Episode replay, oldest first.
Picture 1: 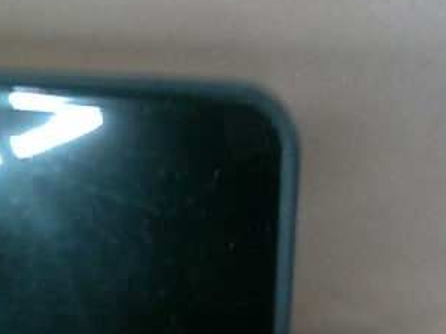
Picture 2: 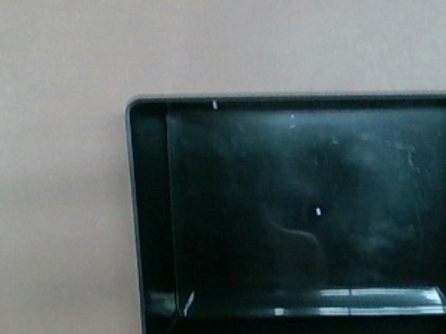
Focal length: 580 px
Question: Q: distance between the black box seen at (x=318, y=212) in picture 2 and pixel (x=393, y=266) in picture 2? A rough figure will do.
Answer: around 10 centimeters

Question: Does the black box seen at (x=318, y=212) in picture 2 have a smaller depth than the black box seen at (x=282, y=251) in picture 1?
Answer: no

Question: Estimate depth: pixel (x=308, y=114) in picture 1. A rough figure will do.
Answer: around 23 centimeters

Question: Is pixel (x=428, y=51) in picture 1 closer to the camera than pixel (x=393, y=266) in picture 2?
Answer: yes

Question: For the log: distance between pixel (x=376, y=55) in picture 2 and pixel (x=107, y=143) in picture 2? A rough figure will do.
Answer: around 29 centimeters

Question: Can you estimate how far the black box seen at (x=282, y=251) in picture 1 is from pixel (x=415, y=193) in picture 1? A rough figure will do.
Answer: around 6 centimeters

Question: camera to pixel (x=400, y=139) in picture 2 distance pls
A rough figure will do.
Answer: around 57 centimeters

